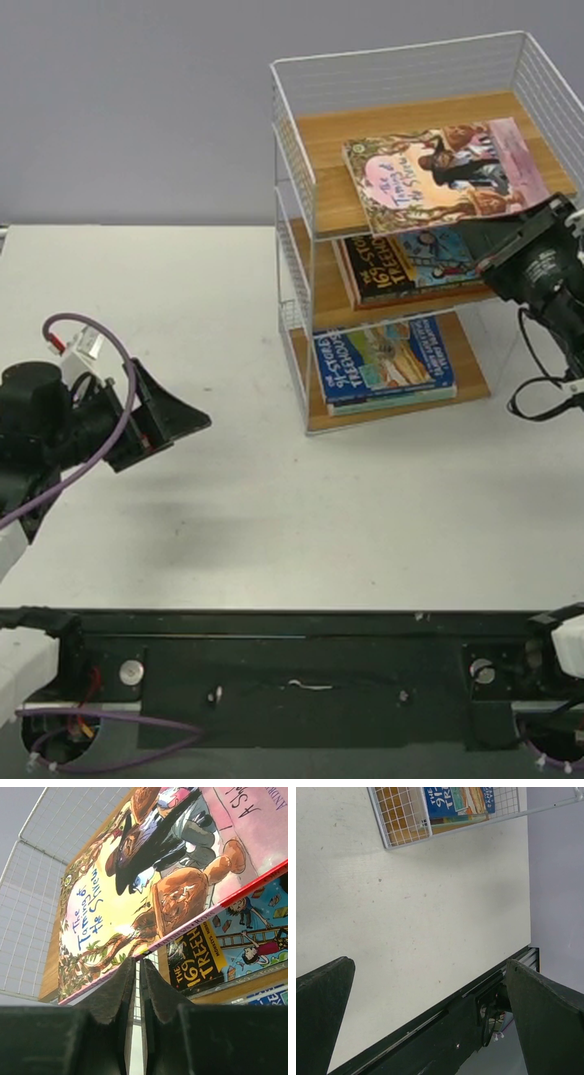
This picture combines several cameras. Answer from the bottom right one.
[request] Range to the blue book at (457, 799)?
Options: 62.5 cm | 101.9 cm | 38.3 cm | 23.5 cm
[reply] 38.3 cm
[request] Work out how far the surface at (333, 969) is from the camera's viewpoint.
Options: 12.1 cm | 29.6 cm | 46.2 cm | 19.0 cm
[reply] 12.1 cm
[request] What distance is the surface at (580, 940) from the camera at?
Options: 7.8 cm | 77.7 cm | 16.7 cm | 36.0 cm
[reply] 77.7 cm
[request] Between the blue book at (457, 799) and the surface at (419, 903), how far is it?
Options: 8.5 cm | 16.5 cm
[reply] 16.5 cm
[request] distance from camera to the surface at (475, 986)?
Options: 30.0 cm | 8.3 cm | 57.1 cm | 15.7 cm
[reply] 57.1 cm
